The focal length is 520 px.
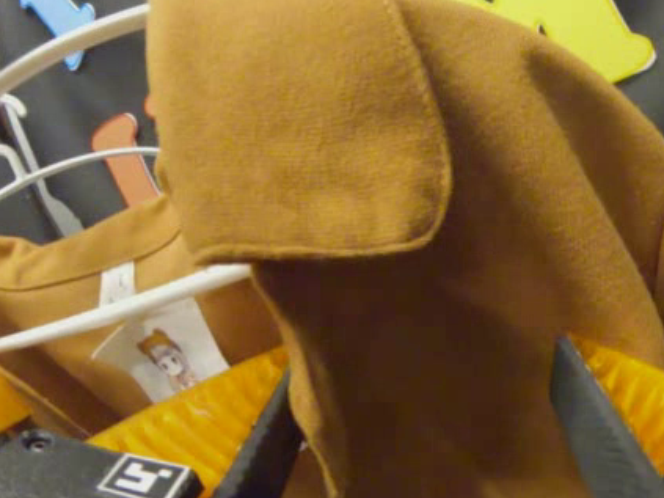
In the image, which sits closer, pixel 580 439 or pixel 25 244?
pixel 580 439

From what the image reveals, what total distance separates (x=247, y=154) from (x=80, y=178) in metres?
0.999

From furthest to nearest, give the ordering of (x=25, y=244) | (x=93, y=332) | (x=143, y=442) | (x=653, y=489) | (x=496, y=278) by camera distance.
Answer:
(x=25, y=244), (x=93, y=332), (x=496, y=278), (x=143, y=442), (x=653, y=489)

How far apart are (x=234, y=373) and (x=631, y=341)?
0.110 metres

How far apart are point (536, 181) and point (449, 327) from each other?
5.1 cm

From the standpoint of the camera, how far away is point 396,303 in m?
0.130

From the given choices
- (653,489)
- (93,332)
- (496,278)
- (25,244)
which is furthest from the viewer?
(25,244)

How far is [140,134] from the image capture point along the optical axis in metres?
0.883

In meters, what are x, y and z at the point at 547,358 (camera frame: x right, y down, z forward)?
(0.059, 0.038, 0.133)

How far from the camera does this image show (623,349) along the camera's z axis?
0.125 metres

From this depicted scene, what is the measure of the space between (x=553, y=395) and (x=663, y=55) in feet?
1.965

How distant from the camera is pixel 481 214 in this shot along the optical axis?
0.385ft

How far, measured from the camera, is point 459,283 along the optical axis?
128mm

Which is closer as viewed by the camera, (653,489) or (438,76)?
(653,489)

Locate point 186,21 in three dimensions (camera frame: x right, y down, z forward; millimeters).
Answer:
(-38, -59, 106)

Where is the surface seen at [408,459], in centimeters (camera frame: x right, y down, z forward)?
(2.1, 7.9, 15.0)

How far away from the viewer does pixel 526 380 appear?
13.8 centimetres

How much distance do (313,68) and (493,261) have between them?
0.070 metres

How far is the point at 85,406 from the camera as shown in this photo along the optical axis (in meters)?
0.210

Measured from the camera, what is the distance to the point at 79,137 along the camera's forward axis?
3.130ft

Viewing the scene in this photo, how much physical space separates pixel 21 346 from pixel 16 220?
2.432 ft

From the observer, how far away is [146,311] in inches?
6.45

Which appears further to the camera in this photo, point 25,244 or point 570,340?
point 25,244
